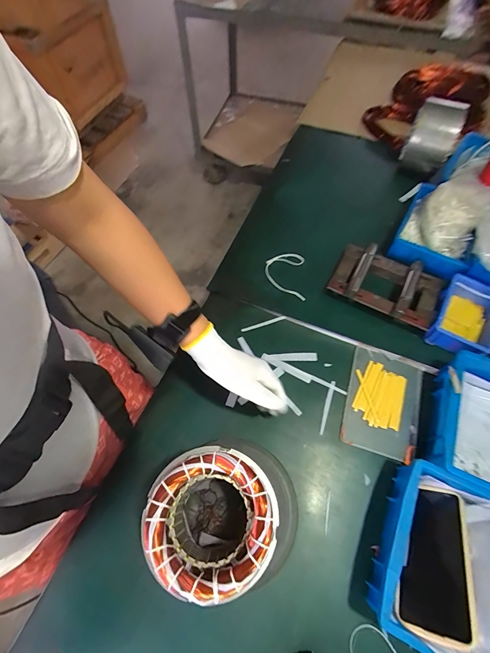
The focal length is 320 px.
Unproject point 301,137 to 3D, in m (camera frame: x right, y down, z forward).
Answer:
(0.197, -0.659, 1.099)

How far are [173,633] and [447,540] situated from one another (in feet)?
1.273

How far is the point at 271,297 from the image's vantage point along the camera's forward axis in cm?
65.1

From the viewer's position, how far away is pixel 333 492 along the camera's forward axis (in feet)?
1.623

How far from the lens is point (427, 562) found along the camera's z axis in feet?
1.331

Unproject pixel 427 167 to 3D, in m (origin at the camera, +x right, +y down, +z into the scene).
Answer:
(0.456, -0.396, 0.789)

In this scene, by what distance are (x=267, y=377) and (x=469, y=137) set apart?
2.682ft

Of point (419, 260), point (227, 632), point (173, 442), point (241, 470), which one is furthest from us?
point (419, 260)

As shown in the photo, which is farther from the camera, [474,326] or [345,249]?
[345,249]

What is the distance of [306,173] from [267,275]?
73.1 cm

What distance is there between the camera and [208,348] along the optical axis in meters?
0.428

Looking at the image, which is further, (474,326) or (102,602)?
(474,326)

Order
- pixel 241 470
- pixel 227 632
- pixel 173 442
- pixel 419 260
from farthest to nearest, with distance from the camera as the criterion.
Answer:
pixel 419 260 > pixel 173 442 > pixel 227 632 > pixel 241 470

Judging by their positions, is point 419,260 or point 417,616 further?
point 419,260

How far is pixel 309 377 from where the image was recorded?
57.9 cm

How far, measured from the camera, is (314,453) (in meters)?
0.519

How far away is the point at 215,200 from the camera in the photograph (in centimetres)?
201.9

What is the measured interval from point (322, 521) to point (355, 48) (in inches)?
60.05

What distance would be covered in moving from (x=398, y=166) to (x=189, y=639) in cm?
109.1

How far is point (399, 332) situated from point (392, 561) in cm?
36.5

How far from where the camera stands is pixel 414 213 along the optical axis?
712 mm

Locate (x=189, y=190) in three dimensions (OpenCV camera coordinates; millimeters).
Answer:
(-360, -887, 2064)

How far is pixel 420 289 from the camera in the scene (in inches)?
25.22
